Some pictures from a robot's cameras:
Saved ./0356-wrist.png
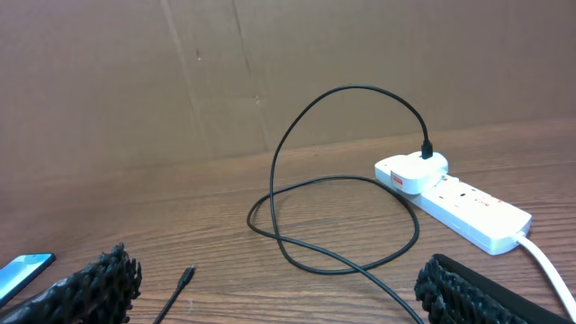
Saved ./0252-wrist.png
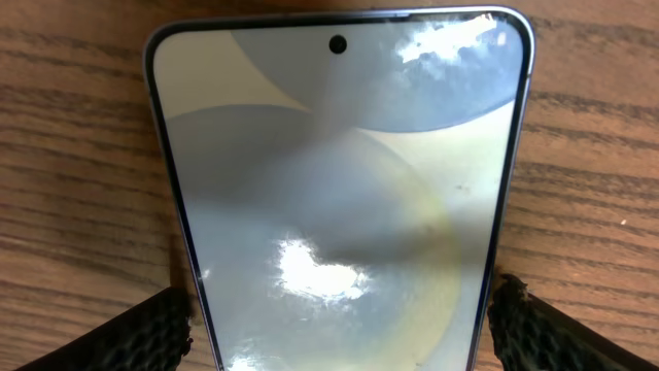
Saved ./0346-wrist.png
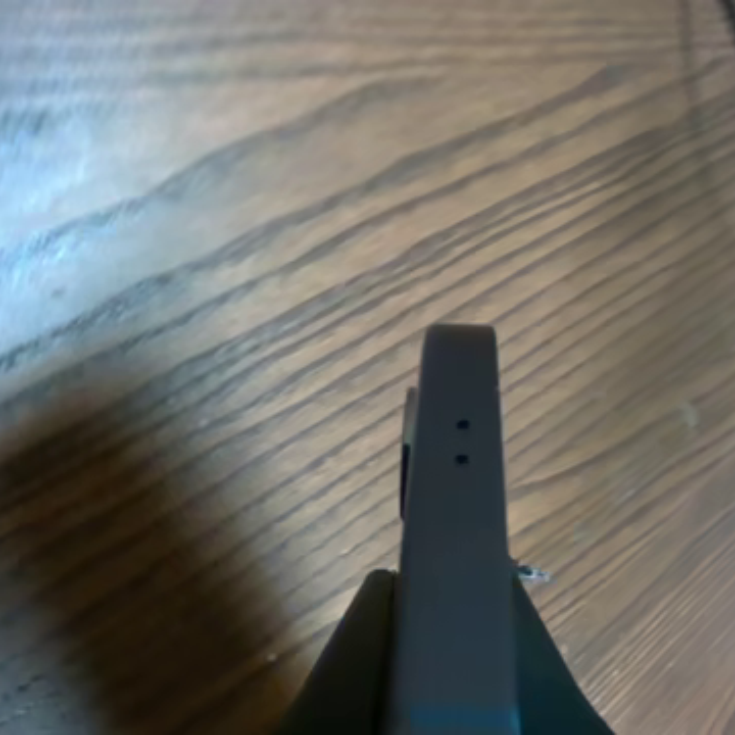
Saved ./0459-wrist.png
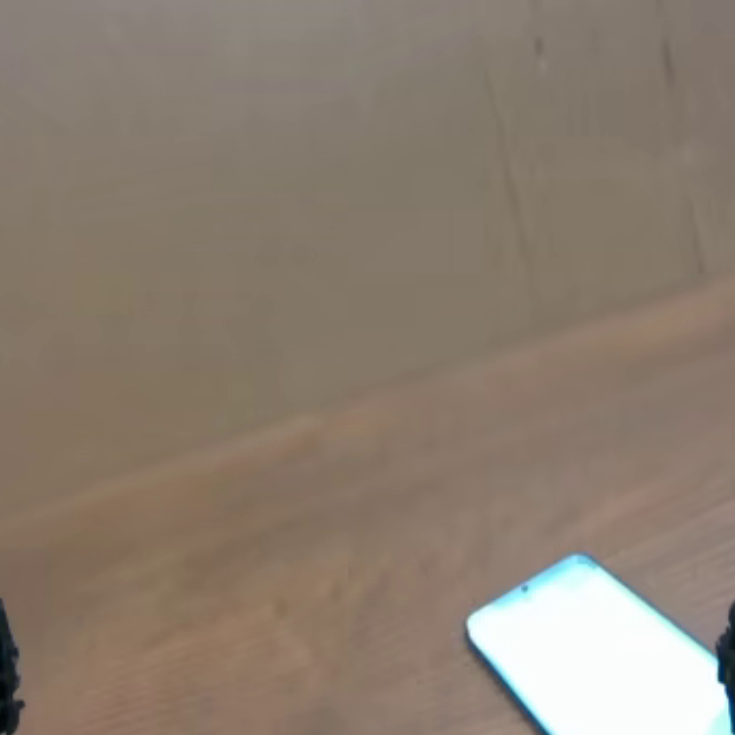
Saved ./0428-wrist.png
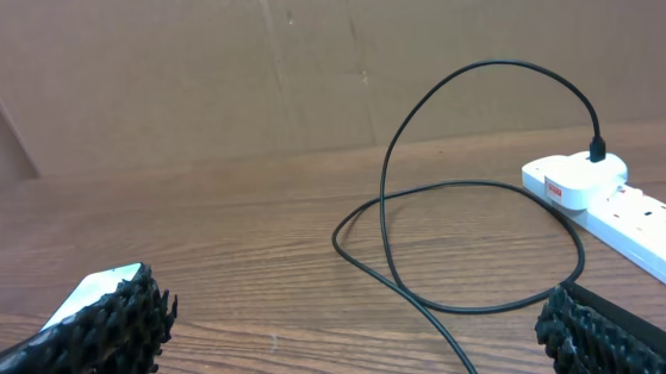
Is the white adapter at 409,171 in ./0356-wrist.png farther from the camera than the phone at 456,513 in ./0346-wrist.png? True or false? true
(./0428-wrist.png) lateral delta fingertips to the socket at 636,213 right 239 mm
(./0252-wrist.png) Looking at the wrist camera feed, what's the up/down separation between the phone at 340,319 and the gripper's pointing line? down 4 mm
